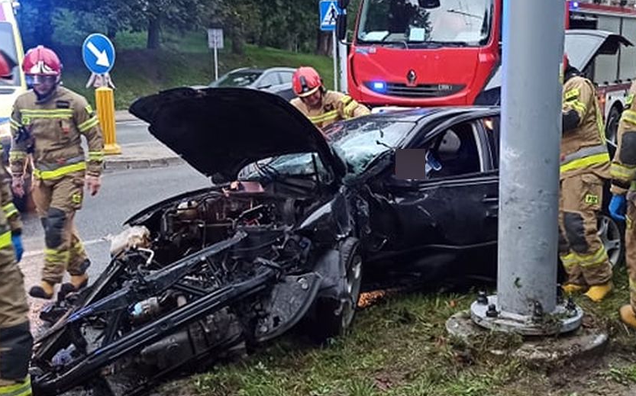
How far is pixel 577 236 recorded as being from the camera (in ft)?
19.7

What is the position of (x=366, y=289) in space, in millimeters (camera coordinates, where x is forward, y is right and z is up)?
(6048, 348, -651)

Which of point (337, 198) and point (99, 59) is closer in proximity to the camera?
point (337, 198)

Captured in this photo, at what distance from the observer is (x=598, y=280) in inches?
237

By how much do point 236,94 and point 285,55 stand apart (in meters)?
41.4

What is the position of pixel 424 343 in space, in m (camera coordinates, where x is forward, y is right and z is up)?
(5.12, 0.64, -0.88)

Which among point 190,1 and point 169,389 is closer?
point 169,389

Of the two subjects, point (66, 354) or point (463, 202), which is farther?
point (463, 202)

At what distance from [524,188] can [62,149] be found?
3843mm

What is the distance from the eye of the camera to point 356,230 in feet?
18.3

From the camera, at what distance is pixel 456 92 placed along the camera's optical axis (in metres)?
11.2

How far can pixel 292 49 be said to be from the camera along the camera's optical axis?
5070cm

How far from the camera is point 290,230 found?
5146 millimetres

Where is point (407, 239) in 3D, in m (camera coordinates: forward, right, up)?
(5.92, 0.62, -0.29)

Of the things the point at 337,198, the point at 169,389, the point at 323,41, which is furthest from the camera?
the point at 323,41

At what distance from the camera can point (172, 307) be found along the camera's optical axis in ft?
15.7

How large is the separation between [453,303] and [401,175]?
3.19ft

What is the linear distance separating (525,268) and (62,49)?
105ft

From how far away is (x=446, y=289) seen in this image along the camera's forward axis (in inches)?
251

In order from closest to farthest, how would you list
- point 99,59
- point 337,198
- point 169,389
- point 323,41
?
1. point 169,389
2. point 337,198
3. point 99,59
4. point 323,41

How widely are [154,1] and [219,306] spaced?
29.3 metres

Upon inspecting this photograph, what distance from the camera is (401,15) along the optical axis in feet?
38.8

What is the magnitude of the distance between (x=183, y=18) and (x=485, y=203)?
2883 centimetres
